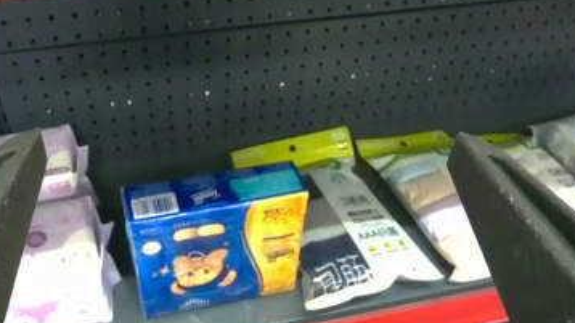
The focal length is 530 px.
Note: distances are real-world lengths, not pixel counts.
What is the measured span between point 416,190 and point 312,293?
0.684 feet

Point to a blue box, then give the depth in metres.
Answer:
[212,241], 0.467 metres

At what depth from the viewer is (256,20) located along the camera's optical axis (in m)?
0.602

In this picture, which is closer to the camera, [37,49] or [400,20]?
[37,49]

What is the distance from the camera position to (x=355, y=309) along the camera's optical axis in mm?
541

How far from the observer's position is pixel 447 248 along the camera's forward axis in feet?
1.983

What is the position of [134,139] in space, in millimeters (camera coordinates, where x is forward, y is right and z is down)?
(647, -197, -28)

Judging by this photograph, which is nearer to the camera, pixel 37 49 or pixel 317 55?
pixel 37 49

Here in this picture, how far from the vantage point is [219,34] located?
23.56 inches

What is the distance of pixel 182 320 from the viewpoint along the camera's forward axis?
51.8cm

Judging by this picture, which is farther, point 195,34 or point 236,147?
point 236,147

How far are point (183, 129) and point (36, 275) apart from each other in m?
0.281

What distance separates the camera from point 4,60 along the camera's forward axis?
1.758 feet

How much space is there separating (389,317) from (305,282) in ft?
0.315

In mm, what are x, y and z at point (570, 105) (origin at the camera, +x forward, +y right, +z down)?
(847, 418, -83)

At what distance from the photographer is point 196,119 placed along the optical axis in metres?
0.658

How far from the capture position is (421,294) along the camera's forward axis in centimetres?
56.3
